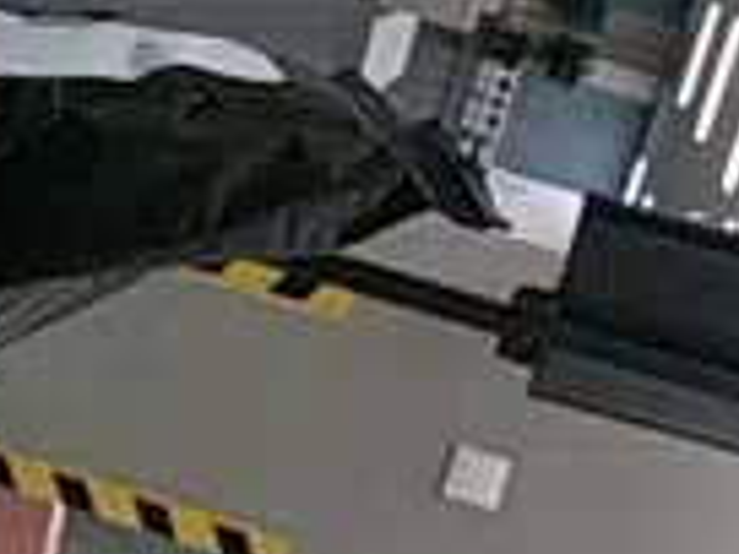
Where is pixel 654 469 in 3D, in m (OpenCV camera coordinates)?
(0.595, 0.403, 2.403)

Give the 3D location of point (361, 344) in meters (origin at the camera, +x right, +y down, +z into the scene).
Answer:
(-0.008, 0.138, 2.434)

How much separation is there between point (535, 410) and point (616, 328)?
77.0 centimetres

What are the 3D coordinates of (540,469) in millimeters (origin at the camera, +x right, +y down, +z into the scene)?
(361, 403, 2445)

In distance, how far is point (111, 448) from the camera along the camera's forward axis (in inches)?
102.06

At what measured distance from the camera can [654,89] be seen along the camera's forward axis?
8.82 metres

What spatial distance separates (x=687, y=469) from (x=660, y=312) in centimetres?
83.4

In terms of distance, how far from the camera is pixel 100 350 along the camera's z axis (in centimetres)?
253.2

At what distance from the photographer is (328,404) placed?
248.5 cm

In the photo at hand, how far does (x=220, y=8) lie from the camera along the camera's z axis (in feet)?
11.31

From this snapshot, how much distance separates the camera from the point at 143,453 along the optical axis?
258.5 cm

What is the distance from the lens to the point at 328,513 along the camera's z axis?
2.56m

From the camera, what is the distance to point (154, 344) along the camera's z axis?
2.51 meters

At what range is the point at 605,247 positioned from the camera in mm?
1693

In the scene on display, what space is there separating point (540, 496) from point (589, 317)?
0.89m
